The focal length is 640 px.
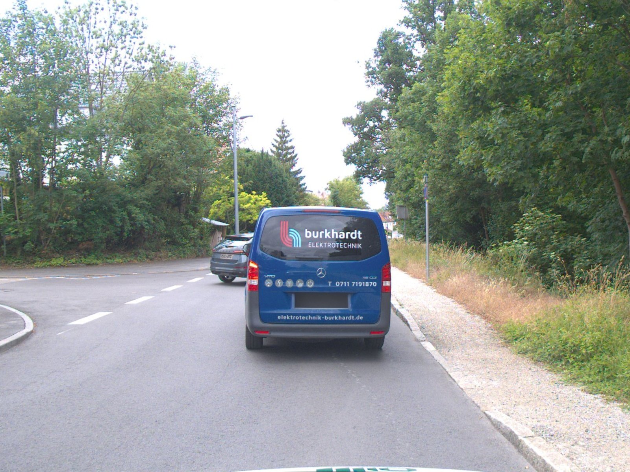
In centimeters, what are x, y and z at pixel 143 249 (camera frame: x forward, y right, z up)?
(2975, -794, -59)

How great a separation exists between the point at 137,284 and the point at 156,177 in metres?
12.5

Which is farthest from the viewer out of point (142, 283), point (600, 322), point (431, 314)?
point (142, 283)

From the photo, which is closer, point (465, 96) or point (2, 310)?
point (2, 310)

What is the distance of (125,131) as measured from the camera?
98.4 ft

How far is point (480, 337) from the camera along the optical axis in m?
9.31

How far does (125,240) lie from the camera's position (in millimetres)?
29512

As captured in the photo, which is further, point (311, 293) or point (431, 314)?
point (431, 314)

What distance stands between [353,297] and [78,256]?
21.3 metres

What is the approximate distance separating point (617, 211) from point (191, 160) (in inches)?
777

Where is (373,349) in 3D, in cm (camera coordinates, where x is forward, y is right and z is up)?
(840, 77, -143)

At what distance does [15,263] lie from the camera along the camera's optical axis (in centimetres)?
2498

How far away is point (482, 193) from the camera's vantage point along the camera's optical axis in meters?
22.2

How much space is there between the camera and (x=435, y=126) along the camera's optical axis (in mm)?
25093

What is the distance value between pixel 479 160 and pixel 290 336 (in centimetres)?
871

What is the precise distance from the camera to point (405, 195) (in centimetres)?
3821

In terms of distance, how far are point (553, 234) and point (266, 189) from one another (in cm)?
4210

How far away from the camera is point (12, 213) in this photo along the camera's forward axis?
2521cm

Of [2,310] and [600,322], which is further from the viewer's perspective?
[2,310]

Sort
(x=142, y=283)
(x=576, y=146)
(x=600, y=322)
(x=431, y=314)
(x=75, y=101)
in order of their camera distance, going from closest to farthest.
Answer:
(x=600, y=322) → (x=431, y=314) → (x=576, y=146) → (x=142, y=283) → (x=75, y=101)

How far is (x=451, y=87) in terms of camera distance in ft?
49.3

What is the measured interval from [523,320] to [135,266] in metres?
19.6

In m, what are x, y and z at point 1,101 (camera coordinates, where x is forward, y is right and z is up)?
(22.62, -11.00, 4.51)
